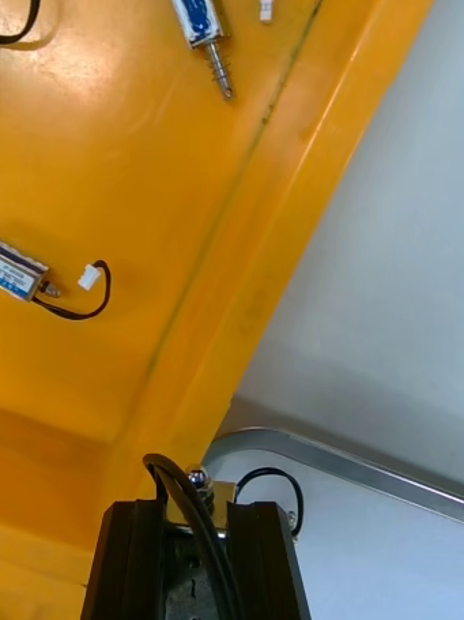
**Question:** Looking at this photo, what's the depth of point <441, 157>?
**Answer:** around 246mm

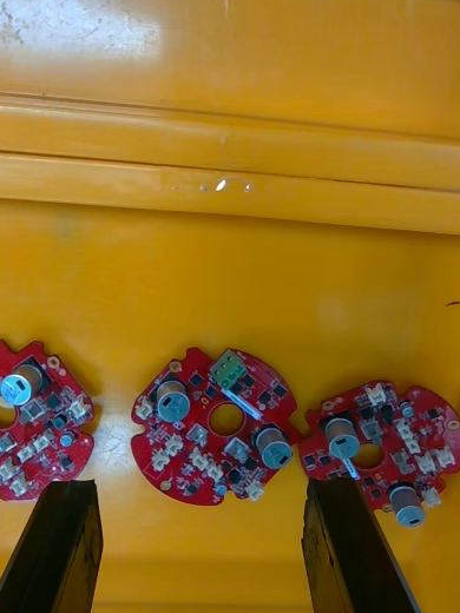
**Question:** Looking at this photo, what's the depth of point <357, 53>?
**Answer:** around 204mm

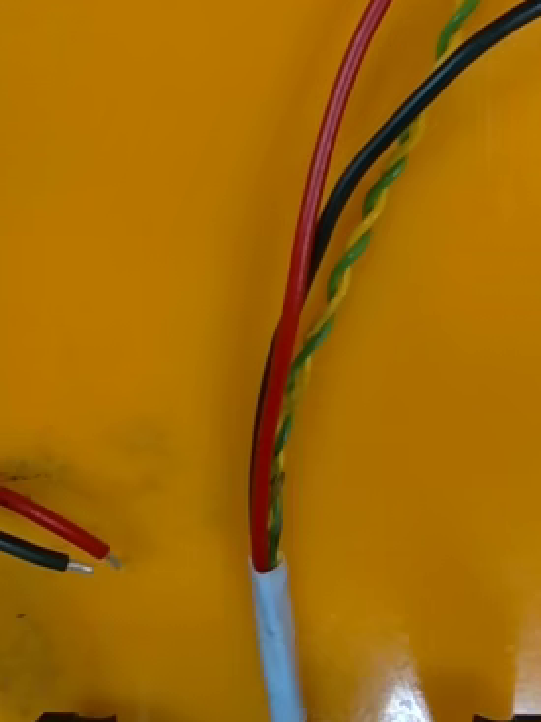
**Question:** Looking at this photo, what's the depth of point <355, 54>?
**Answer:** around 77mm

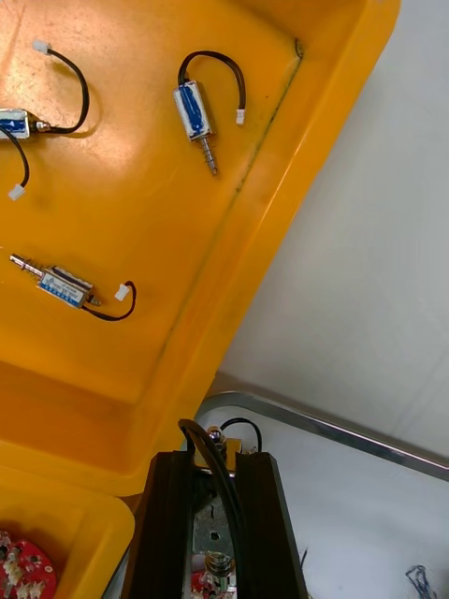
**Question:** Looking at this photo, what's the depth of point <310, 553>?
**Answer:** around 333mm

